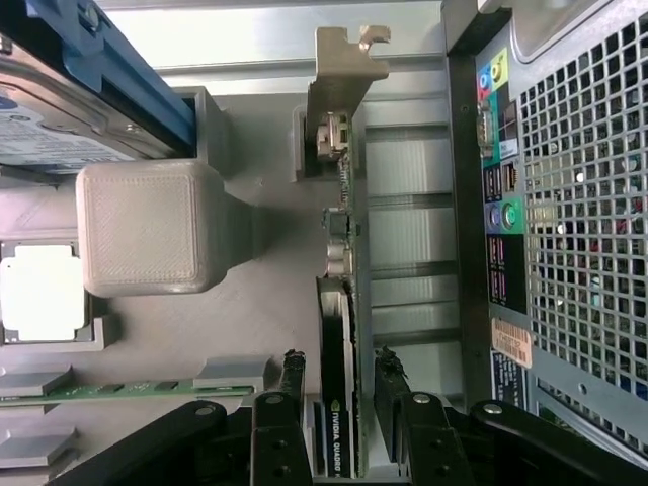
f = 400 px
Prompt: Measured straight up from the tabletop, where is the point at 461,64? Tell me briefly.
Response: It's 0.020m up.

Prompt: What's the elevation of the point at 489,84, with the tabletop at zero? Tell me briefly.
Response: Its height is 0.035m.

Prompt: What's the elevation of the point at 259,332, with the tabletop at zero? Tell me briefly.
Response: Its height is 0.000m.

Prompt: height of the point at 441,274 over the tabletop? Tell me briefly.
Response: Its height is 0.000m.

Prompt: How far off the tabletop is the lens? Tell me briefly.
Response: It's 0.226m up.

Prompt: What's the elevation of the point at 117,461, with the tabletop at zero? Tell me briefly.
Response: It's 0.147m up.

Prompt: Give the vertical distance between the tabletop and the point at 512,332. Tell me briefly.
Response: It's 0.042m up.

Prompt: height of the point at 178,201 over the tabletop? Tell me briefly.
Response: Its height is 0.142m.

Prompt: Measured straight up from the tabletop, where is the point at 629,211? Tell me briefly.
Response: It's 0.114m up.

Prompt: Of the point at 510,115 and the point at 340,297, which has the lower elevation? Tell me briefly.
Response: It's the point at 510,115.

